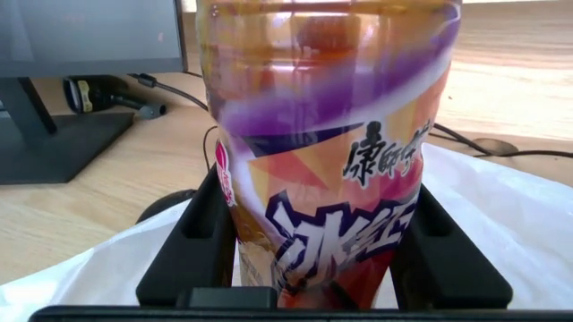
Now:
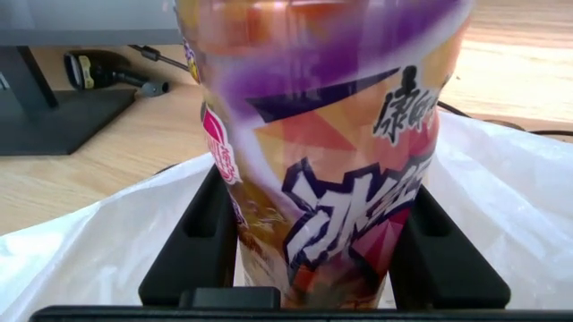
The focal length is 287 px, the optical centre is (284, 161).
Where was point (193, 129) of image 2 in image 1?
[190, 153]
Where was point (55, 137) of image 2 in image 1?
[53, 164]
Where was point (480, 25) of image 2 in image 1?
[469, 47]
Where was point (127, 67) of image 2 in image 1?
[125, 90]
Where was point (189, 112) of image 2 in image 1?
[187, 135]
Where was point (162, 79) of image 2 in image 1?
[159, 101]
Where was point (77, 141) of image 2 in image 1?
[75, 168]
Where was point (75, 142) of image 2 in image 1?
[73, 169]
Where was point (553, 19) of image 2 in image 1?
[540, 41]
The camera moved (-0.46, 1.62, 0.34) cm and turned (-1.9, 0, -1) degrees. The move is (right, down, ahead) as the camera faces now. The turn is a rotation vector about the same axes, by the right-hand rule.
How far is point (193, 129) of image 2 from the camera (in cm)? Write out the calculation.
Same point in image 1: (190, 153)
Lens distortion: small
With the camera's turn undone = (190, 153) rotated by (1.9, 0, 1) degrees = (190, 142)
Parallax in y = 142 - 129 = 13 px
Pixels from centre = 142 - 161 = -19 px
Depth = (focal length * move down - pixels from centre * move ahead) / parallax = (287 * 1.62 - (-19) * 0.34) / 13 = (464.94 - (-6.46)) / 13 = 471.4 / 13 = 36.3 cm
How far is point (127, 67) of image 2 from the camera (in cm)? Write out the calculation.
Same point in image 1: (125, 90)
Lens distortion: small
With the camera's turn undone = (125, 90) rotated by (1.9, 0, 1) degrees = (125, 77)
Parallax in y = 77 - 67 = 10 px
Pixels from centre = 77 - 161 = -84 px
Depth = (focal length * move down - pixels from centre * move ahead) / parallax = (287 * 1.62 - (-84) * 0.34) / 10 = (464.94 - (-28.56)) / 10 = 493.5 / 10 = 49.4 cm
